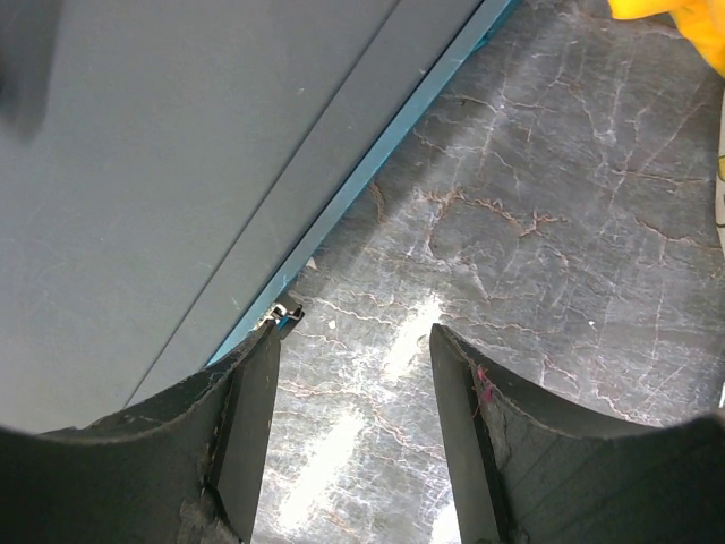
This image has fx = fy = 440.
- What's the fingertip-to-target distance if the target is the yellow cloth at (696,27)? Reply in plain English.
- From the fingertips, the distance to the yellow cloth at (696,27) comes to 13.1 centimetres.
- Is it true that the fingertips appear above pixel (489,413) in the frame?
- Yes.
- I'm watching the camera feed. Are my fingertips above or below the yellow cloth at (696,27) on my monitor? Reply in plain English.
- The fingertips appear below the yellow cloth at (696,27) in the 2D image.
